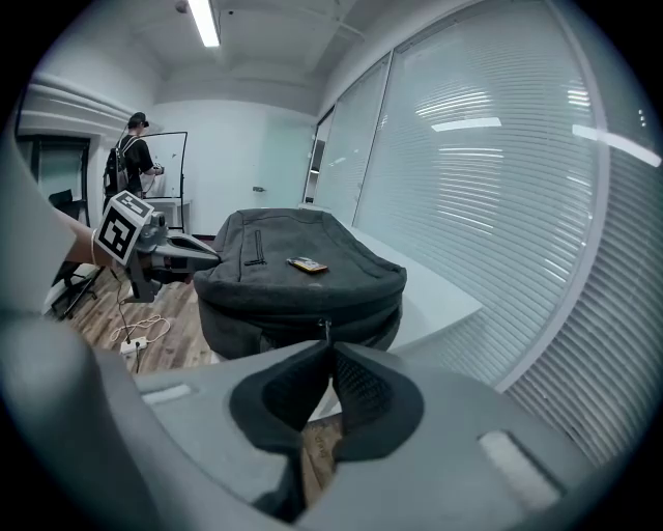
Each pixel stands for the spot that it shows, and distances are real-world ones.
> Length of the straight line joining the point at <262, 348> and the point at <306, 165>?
about 3.21 meters
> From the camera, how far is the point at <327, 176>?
about 1.66 meters
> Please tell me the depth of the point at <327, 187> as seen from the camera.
about 1.64 meters
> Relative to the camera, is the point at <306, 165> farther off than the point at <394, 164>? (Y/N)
Y
